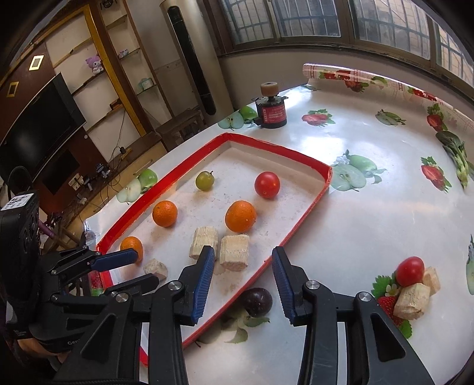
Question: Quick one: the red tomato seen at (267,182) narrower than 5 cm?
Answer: yep

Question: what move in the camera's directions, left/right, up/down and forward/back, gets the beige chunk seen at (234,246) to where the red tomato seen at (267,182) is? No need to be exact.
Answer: right 4 cm, up 7 cm, forward 4 cm

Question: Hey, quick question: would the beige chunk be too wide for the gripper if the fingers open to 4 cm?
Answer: nope

